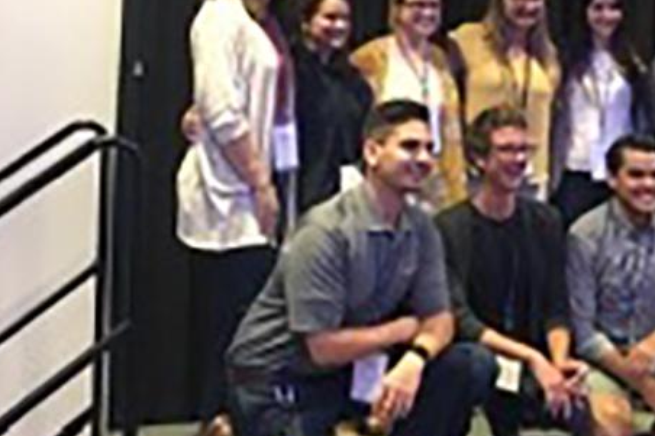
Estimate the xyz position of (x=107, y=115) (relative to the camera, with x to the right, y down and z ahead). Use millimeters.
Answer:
(-610, -289, 3678)

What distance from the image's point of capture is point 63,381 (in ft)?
9.30

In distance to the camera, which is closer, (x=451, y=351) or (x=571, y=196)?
(x=451, y=351)

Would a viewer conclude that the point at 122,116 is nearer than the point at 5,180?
No

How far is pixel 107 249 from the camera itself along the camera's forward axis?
3298mm

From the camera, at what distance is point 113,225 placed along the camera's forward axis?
3.21m

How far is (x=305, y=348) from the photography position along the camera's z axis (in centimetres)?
317

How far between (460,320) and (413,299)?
0.23 m

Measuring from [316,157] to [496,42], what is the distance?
68cm

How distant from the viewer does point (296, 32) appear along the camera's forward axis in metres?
3.90

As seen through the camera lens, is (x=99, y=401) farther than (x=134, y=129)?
No

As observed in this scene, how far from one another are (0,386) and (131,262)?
64 cm

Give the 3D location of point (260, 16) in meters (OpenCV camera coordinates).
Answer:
(-0.18, -0.54, 3.51)

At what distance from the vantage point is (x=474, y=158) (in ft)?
12.2

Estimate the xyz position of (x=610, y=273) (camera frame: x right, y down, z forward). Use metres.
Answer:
(0.81, 0.16, 3.66)

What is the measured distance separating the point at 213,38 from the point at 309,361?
90cm

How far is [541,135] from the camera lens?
157 inches

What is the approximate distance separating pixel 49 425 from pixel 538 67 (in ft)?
5.83

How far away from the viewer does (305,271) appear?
3.13 metres

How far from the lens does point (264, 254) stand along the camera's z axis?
3586 millimetres

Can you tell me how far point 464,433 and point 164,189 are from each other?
1.29 m
